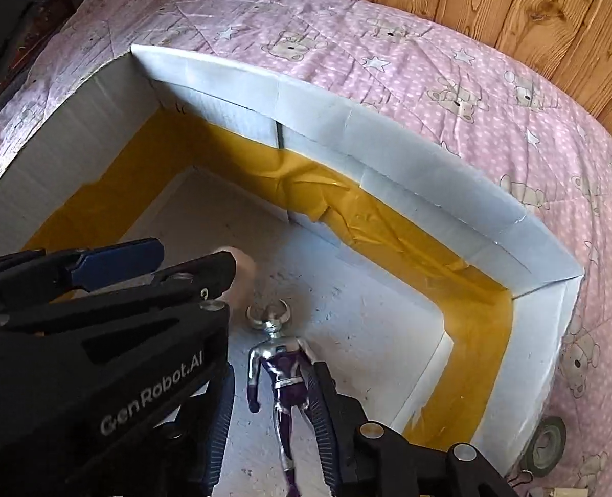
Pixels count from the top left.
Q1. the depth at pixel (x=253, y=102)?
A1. about 119 mm

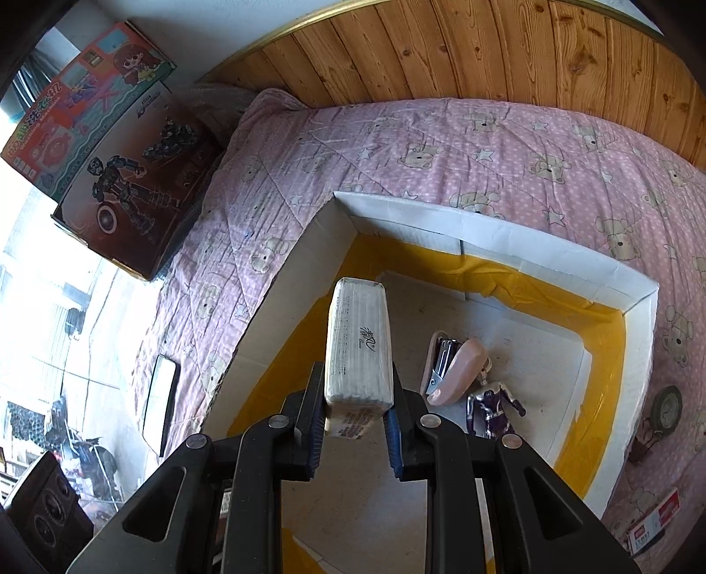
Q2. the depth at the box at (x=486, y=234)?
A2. about 136 mm

